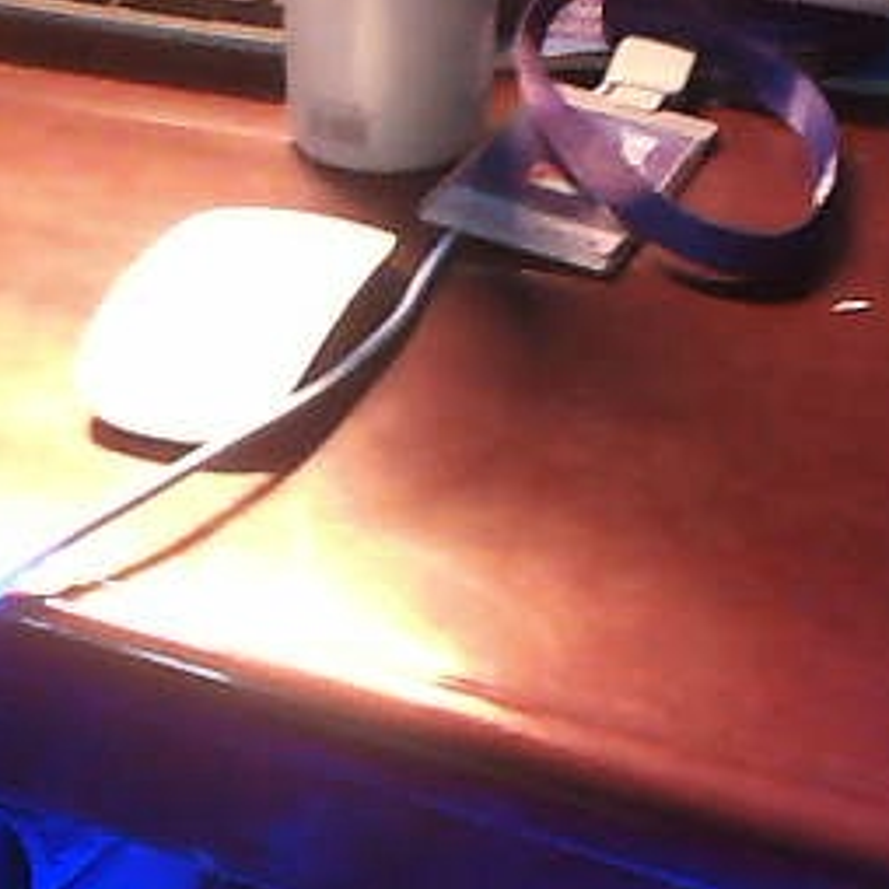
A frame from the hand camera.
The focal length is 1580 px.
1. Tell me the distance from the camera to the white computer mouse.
About 15.9 inches
